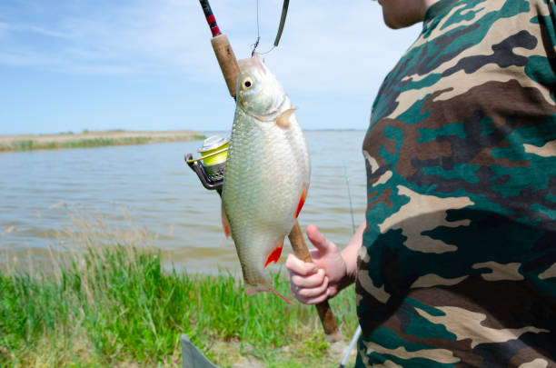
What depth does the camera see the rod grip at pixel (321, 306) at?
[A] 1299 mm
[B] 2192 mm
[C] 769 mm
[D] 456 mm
[C]
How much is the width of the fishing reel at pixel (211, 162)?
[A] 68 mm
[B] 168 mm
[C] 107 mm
[A]
